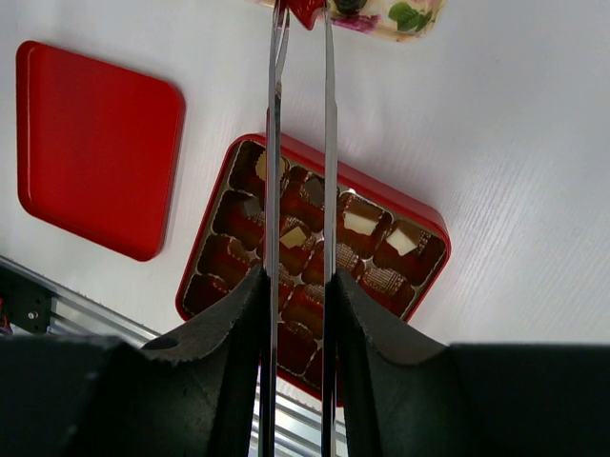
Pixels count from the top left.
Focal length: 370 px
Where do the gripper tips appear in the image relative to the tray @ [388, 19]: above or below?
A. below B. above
A.
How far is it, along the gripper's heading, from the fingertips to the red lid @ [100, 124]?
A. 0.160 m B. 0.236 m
B.
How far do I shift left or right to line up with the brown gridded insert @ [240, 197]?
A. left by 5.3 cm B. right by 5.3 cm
A.
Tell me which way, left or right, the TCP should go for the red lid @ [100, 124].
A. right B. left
B.
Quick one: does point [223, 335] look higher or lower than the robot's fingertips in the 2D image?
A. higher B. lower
B.
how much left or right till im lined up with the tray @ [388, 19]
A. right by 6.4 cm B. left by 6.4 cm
A.
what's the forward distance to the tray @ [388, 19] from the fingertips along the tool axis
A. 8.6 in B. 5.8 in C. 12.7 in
A.
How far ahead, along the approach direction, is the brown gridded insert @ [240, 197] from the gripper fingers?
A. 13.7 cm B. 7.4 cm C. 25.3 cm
A.
